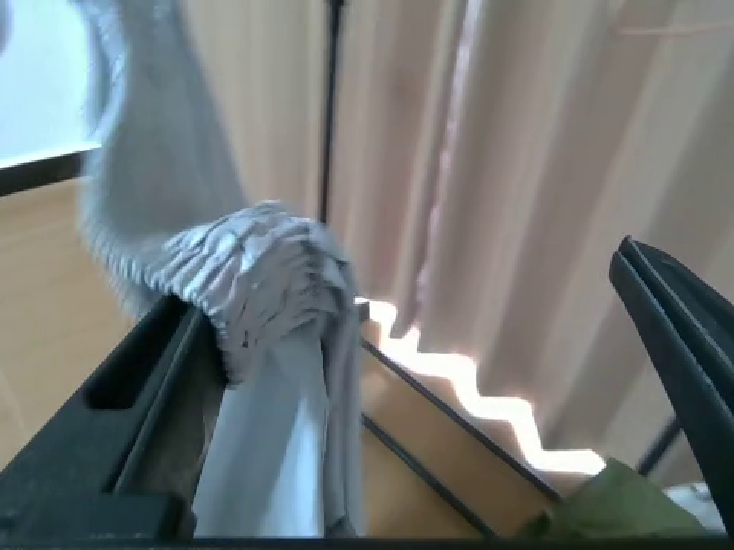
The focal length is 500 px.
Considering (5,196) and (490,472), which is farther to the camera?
(5,196)

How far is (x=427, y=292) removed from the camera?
3.643 feet

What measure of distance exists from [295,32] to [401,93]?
0.274 metres

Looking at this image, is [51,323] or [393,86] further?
[51,323]

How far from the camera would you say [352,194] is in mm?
1137

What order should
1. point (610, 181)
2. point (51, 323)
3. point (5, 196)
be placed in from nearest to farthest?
point (610, 181)
point (51, 323)
point (5, 196)

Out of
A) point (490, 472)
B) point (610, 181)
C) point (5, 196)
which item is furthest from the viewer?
point (5, 196)

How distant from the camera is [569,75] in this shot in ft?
2.265

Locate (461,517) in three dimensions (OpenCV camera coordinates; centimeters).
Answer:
(17.3, 44.4, 89.2)

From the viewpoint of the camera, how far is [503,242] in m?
0.906

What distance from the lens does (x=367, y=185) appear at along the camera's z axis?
107.0 cm

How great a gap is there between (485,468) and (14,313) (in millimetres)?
1188

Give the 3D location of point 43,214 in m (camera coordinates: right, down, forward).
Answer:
(-1.007, -0.189, 1.602)

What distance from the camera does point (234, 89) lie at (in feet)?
4.069

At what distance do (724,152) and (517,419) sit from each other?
2.139 ft

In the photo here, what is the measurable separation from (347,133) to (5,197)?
4.195 feet

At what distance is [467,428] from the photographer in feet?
3.367

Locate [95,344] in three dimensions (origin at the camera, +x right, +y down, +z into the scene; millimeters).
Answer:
(-636, 164, 1200)

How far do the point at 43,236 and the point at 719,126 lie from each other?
5.504 ft

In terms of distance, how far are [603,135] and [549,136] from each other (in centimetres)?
8.6

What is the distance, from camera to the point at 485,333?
1.051 metres

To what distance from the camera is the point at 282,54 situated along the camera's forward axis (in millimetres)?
1034
